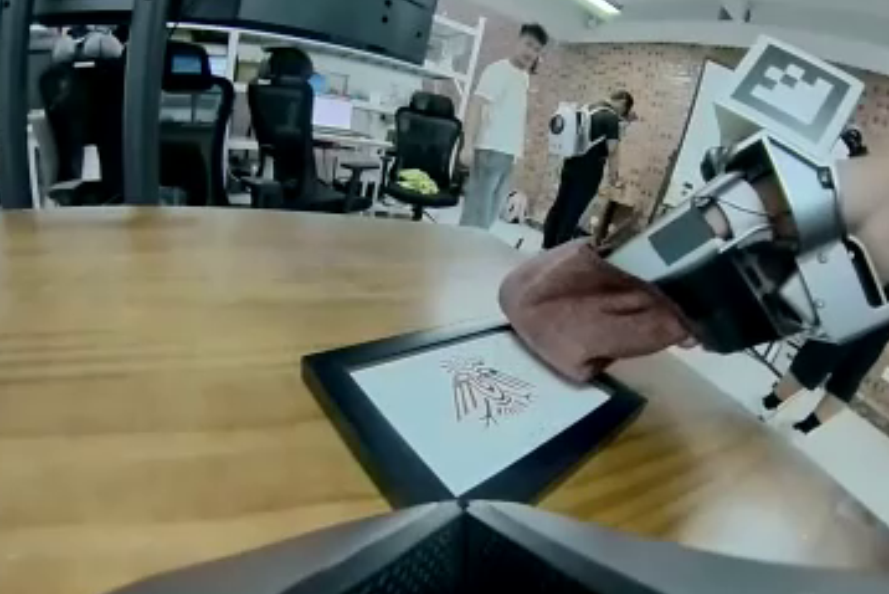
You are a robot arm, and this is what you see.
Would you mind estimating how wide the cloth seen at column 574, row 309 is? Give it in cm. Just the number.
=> 7.7
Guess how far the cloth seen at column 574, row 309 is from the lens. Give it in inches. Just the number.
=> 7.9
